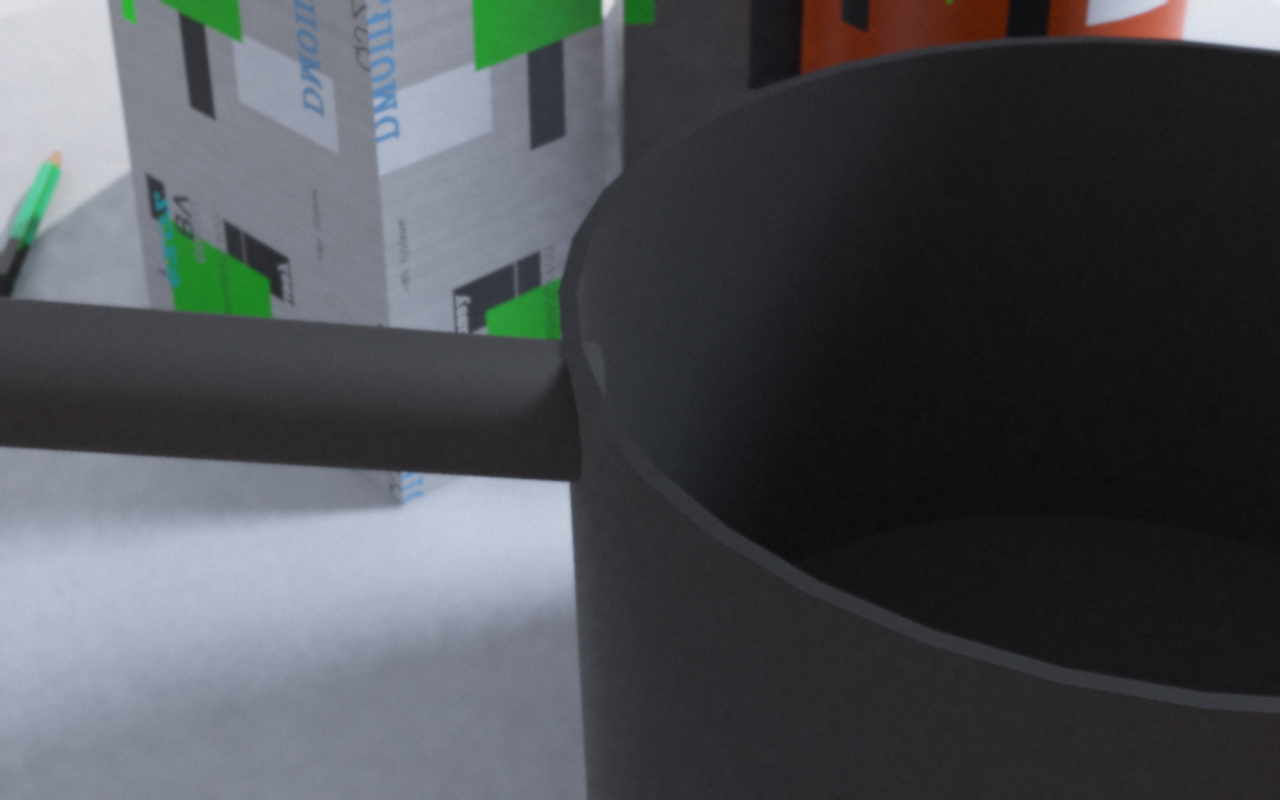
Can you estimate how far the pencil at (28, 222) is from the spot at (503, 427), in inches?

12

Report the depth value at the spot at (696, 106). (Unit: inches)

23

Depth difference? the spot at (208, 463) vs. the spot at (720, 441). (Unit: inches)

3

